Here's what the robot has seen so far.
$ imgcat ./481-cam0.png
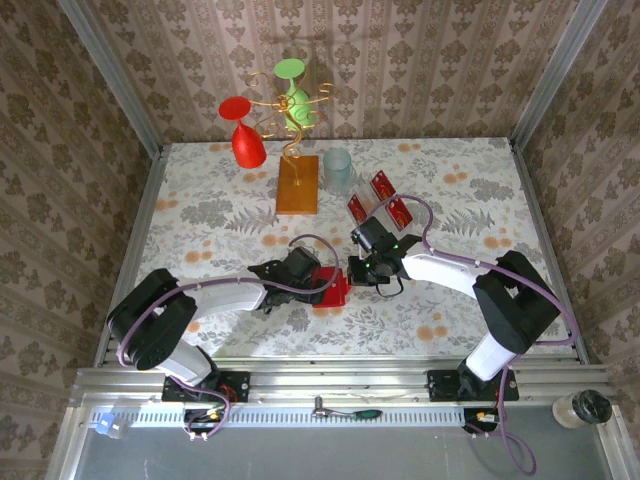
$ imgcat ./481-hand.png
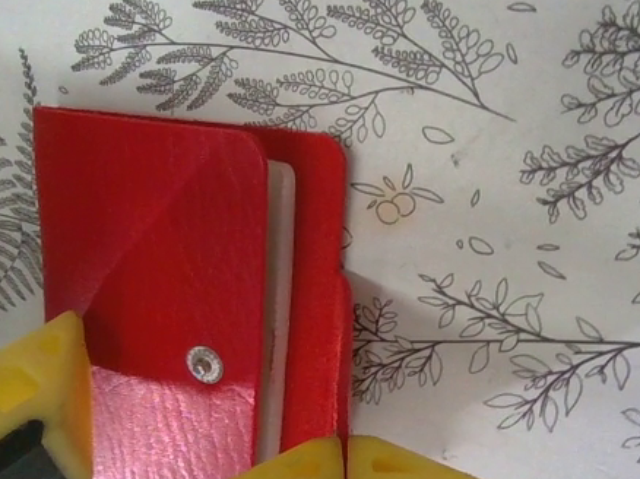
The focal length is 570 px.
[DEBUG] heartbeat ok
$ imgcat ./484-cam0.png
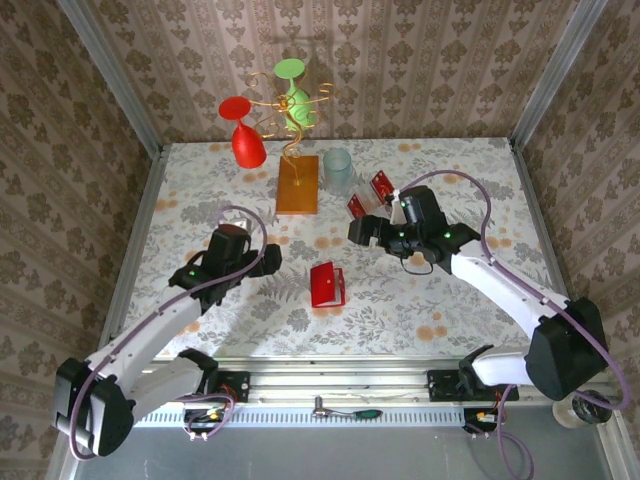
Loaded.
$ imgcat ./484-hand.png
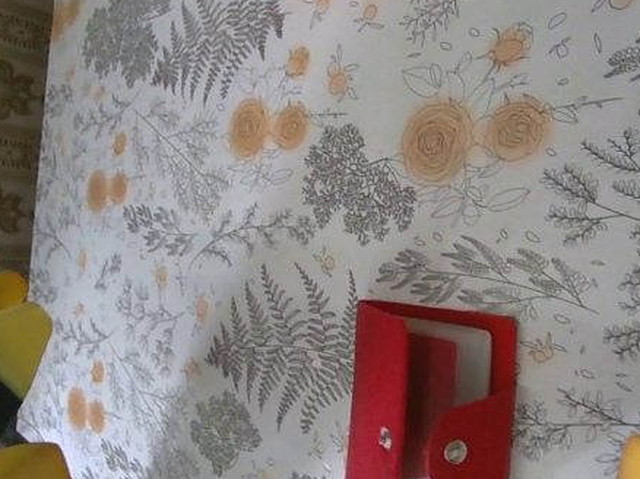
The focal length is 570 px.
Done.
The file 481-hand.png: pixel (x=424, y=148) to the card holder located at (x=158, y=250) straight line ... 0.063 m
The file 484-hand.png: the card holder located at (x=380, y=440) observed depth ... 0.241 m
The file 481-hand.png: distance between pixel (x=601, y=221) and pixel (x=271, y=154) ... 0.069 m
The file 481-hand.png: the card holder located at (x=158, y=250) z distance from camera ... 0.131 m
